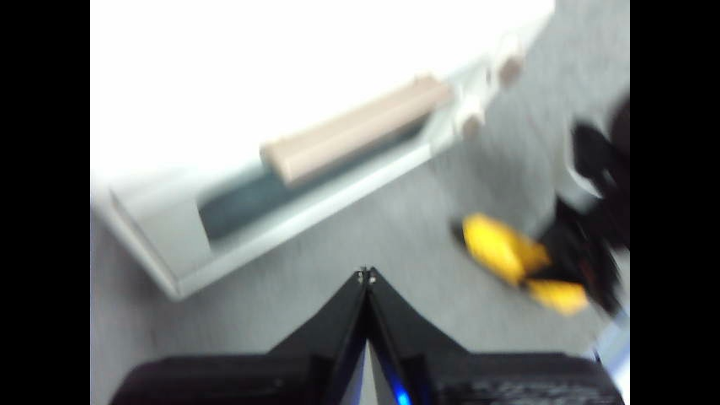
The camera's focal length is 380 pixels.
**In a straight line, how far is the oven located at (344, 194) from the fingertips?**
26.0 cm.

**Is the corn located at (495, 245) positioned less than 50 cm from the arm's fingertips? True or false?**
True.

